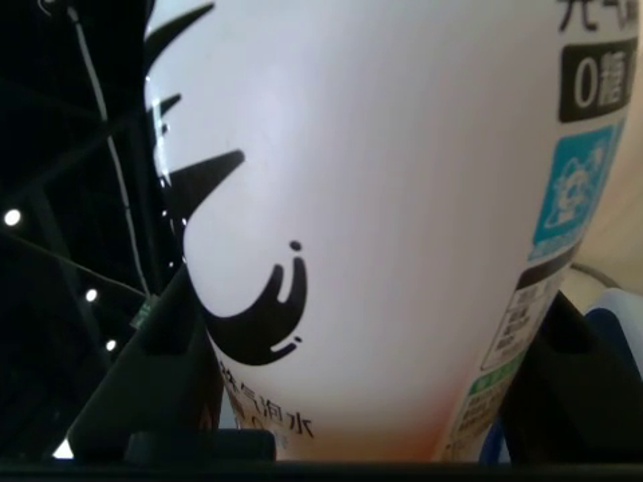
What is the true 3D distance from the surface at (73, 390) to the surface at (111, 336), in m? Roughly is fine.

~0.5 meters

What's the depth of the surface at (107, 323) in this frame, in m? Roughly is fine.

~3.9 meters

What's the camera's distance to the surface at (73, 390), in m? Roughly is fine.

~3.8 meters

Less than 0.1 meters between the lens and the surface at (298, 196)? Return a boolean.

true

